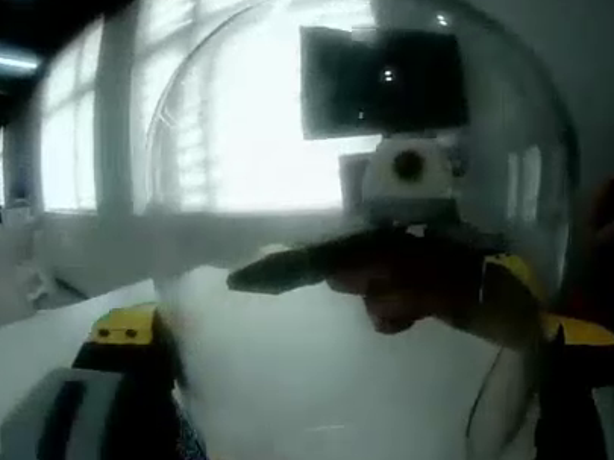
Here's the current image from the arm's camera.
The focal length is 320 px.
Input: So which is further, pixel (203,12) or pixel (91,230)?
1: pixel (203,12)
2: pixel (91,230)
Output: 2
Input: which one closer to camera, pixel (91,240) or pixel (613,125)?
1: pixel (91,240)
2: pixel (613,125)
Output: 2
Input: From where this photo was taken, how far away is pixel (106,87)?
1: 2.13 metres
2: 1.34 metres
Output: 1
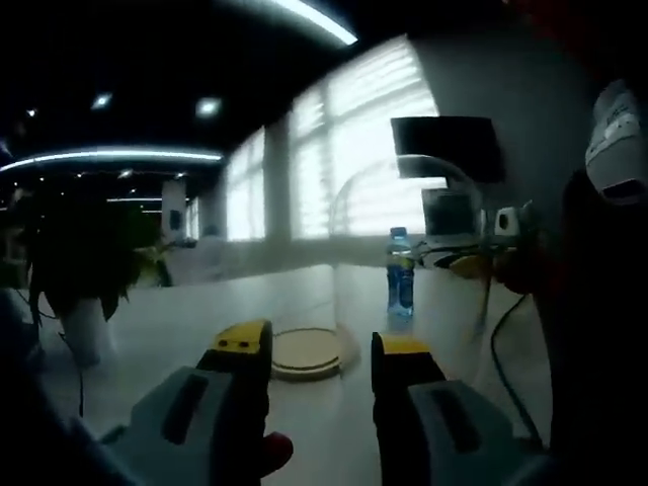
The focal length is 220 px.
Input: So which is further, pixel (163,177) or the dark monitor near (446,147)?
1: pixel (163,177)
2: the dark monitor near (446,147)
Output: 1
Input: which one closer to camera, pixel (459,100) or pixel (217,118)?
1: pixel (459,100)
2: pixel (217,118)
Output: 1
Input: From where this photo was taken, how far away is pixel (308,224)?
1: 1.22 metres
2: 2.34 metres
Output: 2
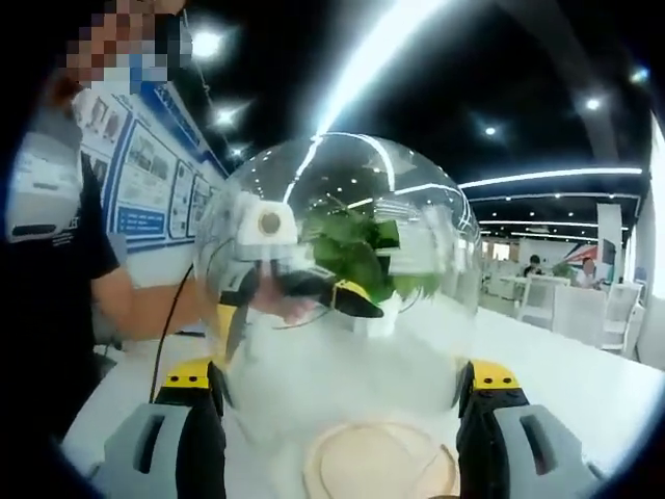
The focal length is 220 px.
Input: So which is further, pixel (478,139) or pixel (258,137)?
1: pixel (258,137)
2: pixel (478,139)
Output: 1
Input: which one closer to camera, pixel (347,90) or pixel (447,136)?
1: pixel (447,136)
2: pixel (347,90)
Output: 2
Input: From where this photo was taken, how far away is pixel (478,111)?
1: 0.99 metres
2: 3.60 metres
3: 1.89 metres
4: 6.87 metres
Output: 3
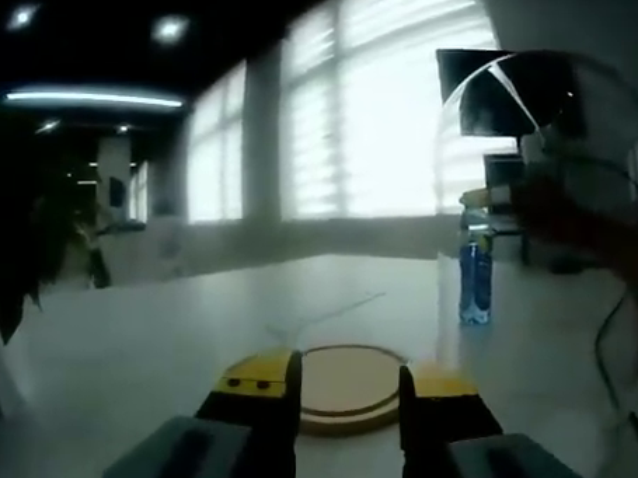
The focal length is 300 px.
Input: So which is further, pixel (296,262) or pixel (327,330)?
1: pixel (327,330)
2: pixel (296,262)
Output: 2
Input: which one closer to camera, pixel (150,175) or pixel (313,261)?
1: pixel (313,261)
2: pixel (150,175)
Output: 1
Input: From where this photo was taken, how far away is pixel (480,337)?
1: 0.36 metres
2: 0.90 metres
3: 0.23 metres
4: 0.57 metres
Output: 1
